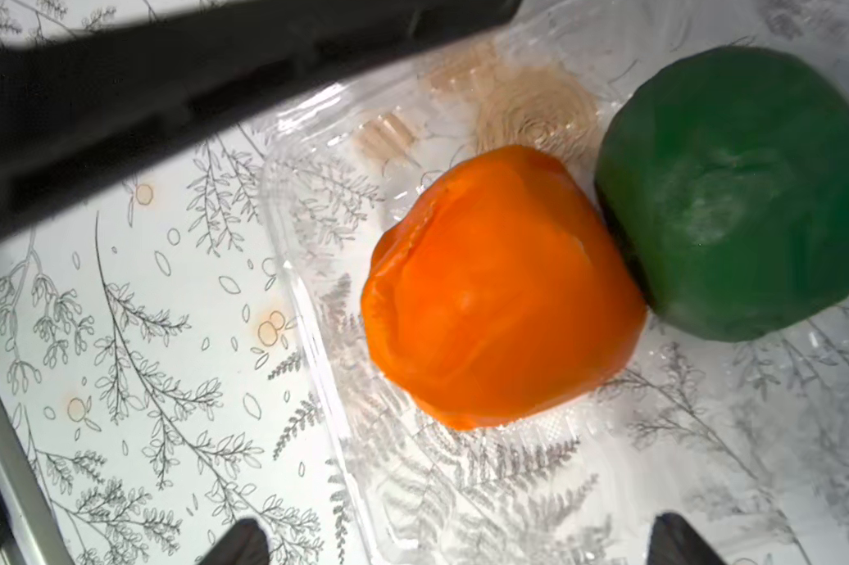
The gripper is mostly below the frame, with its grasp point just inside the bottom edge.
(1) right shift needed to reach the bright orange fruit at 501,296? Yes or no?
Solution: Yes
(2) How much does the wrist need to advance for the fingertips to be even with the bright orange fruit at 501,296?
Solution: Along the gripper's pointing direction, the bright orange fruit at 501,296 lies ahead of the fingertips by 44 millimetres.
